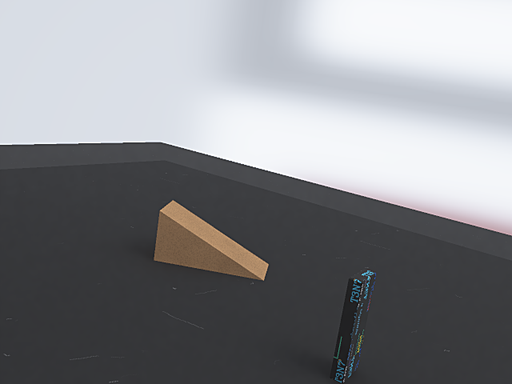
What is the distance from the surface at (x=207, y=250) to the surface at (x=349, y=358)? around 0.205 metres
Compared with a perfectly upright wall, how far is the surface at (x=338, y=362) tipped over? around 0°
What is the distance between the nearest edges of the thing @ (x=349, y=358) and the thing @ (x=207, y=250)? around 0.153 metres
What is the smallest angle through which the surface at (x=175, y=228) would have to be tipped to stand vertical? around 1°
